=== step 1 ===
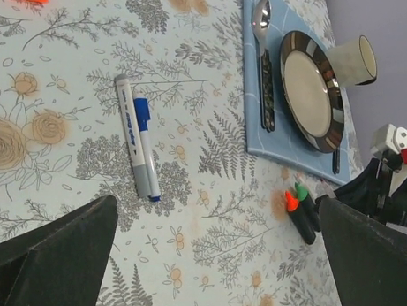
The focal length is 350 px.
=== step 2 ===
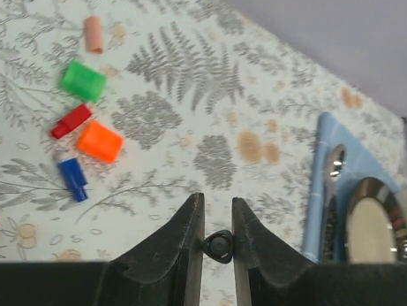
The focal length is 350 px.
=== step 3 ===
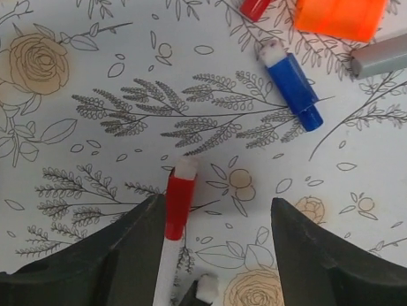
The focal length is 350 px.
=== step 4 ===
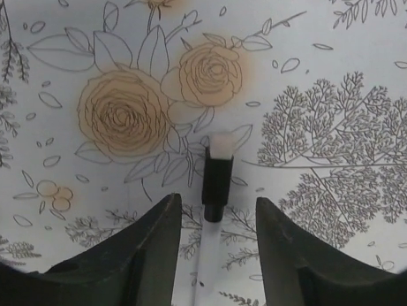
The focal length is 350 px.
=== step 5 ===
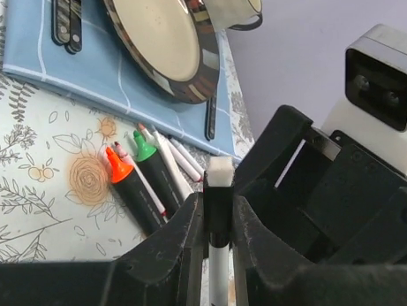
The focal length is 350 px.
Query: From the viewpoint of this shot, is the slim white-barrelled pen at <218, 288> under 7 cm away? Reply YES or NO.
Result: NO.
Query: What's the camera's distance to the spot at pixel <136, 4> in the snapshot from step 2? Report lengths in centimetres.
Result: 35.0
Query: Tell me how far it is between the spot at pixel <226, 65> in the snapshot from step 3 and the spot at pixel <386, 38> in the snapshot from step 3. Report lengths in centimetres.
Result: 6.8
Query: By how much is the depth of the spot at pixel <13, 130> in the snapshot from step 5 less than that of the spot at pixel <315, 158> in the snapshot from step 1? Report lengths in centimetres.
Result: 34.8
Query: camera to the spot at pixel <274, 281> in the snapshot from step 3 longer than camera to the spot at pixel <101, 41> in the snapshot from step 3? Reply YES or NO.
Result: YES.
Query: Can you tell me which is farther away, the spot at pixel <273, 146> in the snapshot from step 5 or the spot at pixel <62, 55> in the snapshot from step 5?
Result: spot at pixel <62, 55> in the snapshot from step 5
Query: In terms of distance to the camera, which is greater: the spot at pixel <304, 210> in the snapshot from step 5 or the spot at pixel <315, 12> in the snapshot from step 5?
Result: spot at pixel <315, 12> in the snapshot from step 5
